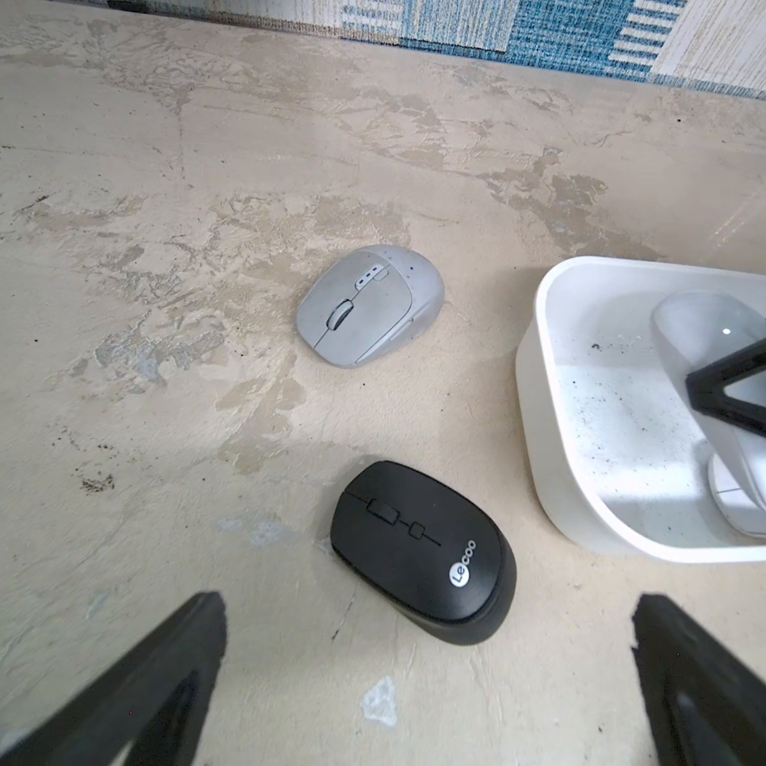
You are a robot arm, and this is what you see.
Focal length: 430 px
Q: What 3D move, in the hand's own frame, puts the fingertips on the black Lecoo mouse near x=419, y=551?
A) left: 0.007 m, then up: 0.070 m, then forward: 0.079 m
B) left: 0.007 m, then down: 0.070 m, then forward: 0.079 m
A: B)
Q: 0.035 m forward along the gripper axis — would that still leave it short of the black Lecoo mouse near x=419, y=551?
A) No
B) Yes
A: B)
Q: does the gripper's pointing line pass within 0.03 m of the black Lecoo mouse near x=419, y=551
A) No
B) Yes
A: A)
